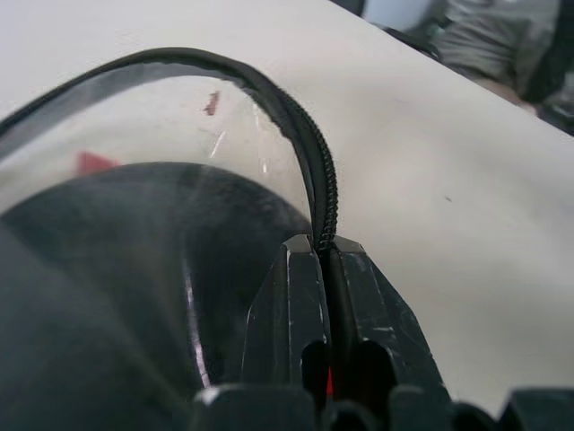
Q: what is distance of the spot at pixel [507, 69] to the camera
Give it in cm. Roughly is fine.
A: 86 cm
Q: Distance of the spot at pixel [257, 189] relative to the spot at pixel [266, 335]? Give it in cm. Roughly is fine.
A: 12 cm
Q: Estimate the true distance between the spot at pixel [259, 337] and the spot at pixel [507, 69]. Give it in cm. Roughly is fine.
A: 104 cm
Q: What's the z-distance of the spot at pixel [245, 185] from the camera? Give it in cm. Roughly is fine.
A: 17 cm
